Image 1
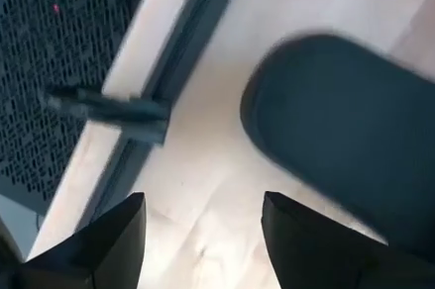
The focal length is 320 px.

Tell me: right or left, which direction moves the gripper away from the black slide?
left

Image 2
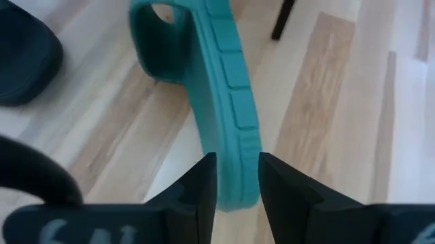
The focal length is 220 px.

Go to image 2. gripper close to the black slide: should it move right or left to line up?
left

